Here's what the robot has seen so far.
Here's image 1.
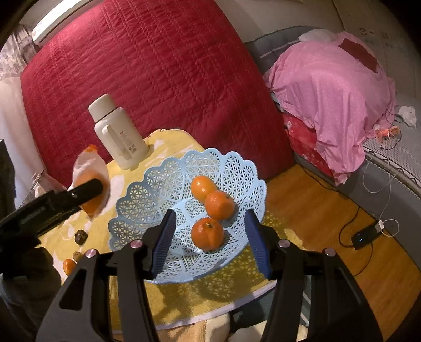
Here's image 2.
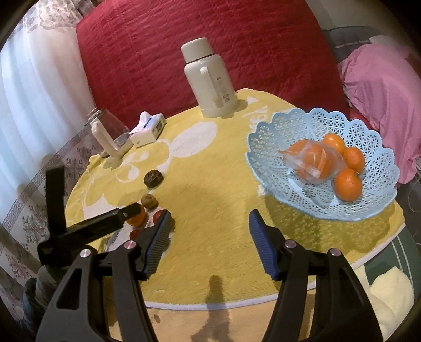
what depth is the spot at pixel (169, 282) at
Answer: 16 cm
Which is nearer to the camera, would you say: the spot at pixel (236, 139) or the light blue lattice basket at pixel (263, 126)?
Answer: The light blue lattice basket at pixel (263, 126)
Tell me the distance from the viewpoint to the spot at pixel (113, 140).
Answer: 48 cm
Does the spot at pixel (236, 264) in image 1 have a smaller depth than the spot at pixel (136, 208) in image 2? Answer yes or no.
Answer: Yes
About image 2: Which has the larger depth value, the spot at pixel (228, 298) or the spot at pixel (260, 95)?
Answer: The spot at pixel (260, 95)
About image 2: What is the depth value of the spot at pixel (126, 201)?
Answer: 32 cm
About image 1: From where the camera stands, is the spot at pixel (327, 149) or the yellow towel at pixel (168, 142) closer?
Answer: The yellow towel at pixel (168, 142)
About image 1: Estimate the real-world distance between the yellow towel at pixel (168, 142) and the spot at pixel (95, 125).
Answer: 25 cm
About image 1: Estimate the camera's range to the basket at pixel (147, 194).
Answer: 26 cm
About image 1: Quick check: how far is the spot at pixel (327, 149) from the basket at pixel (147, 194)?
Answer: 93 cm
